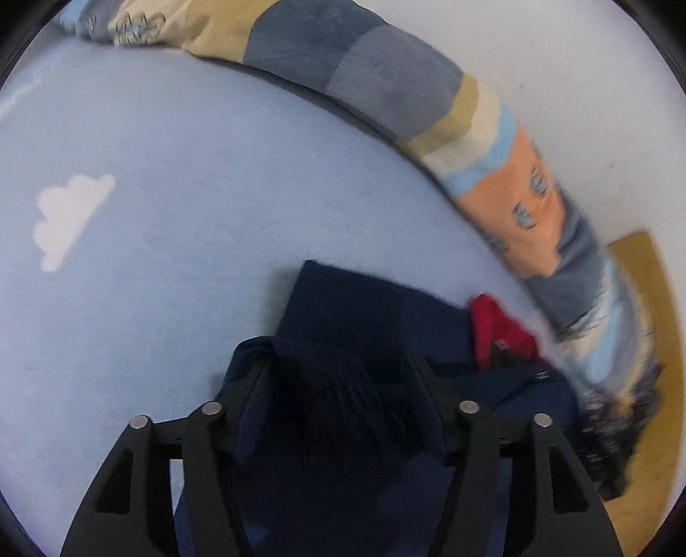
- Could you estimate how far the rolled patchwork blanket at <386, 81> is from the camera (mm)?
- 204 millimetres.
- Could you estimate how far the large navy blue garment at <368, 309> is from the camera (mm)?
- 189 millimetres.
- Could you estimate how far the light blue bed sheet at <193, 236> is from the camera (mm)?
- 152 millimetres.
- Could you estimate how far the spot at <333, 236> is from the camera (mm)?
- 207 millimetres.
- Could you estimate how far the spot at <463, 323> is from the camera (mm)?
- 236 millimetres.
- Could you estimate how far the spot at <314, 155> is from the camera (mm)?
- 228 millimetres.
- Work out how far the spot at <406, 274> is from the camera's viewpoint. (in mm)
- 232 millimetres.
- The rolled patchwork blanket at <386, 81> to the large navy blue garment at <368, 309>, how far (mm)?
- 224 millimetres.
